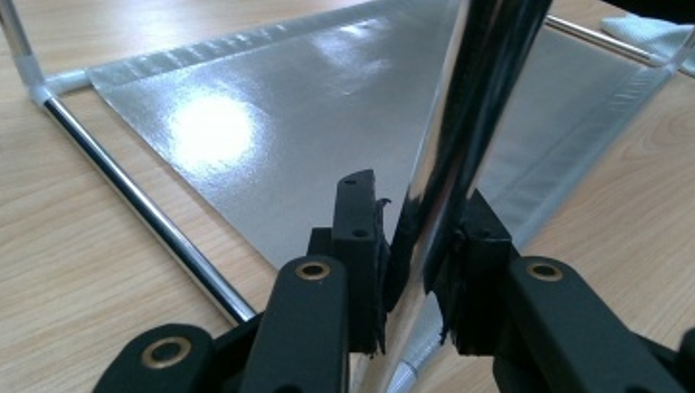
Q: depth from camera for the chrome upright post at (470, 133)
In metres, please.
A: around 0.069 m
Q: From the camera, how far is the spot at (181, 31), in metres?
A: around 0.345 m
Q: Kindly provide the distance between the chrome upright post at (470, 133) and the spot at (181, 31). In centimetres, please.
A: around 34.1 cm
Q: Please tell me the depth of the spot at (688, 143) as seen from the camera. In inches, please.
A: around 12.3 in
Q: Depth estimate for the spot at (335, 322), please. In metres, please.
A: around 0.061 m
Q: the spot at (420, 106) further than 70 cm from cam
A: no
